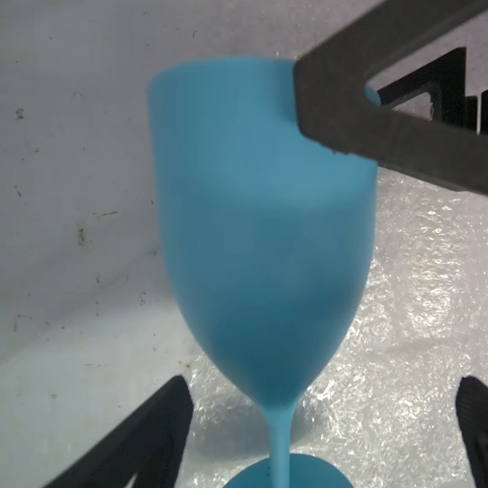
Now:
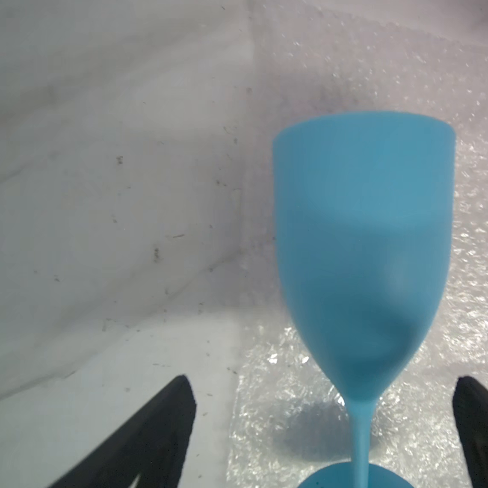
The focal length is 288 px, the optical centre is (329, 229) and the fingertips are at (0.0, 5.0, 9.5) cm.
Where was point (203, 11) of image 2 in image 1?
out of view
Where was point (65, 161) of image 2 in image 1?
out of view
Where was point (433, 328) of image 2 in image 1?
[396, 308]
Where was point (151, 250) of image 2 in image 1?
[73, 231]
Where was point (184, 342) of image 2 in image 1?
[125, 338]
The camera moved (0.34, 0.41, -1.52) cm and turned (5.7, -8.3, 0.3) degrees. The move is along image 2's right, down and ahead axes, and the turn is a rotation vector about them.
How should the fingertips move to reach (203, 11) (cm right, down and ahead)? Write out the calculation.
In image 1: out of view, so can't triangulate
Estimated depth ≈ 17.0 cm
Right of the camera ≈ -7.5 cm
Down from the camera ≈ -12.1 cm
Offset = (right, down, depth) - fingertips = (-7.5, -12.1, 17.0) - (0.0, 5.0, 9.5) = (-7.5, -17.1, 7.5) cm
Would the fingertips close on that exact spot? no
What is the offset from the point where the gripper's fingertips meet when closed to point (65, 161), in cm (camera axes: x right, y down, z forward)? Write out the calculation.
In image 1: out of view, so can't triangulate
Estimated depth ≈ 15.3 cm
Right of the camera ≈ -14.1 cm
Down from the camera ≈ -3.4 cm
Offset = (right, down, depth) - fingertips = (-14.1, -3.4, 15.3) - (0.0, 5.0, 9.5) = (-14.1, -8.4, 5.8) cm
Would the fingertips close on that exact spot? no
